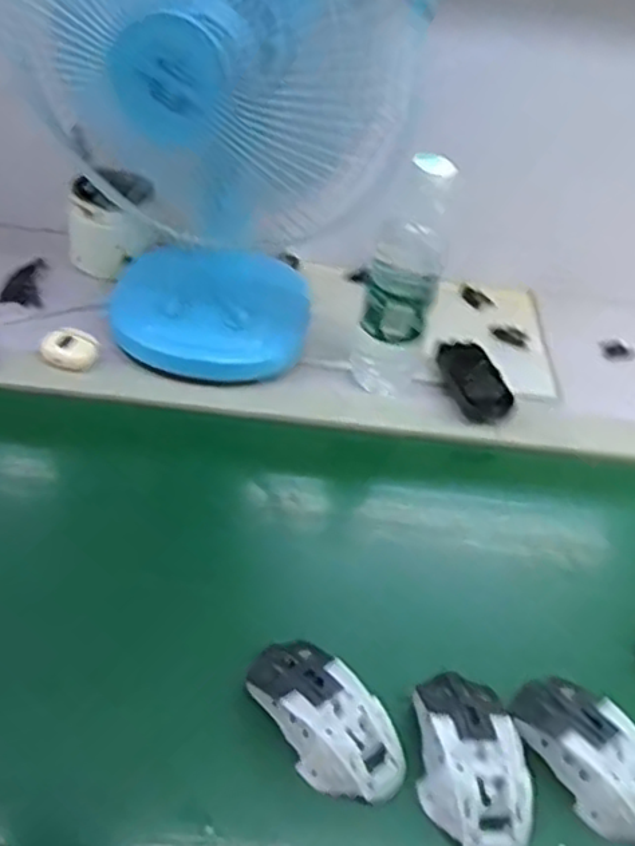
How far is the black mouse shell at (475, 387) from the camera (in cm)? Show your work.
Endpoints: (443, 342), (499, 420)
Physical size ≈ 9.4 cm
Apparent size = √((499 − 443)² + (420 − 342)²) = 96 px
Focal length ≈ 820 px
Distance = focal length × physical size / apparent size = 820 × 9.4 / 96 = 80.3 cm
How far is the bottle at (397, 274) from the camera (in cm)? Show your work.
Endpoints: (433, 153), (375, 394)
Physical size ≈ 22.5 cm
Apparent size = √((433 − 375)² + (394 − 153)²) = 248 px
Distance = focal length × physical size / apparent size = 820 × 22.5 / 248 = 74.4 cm
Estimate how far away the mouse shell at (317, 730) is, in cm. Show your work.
Endpoints: (281, 643), (378, 801)
Physical size ≈ 12.0 cm
Apparent size = √((378 − 281)² + (801 − 643)²) = 185 px
Distance = focal length × physical size / apparent size = 820 × 12.0 / 185 = 53.2 cm
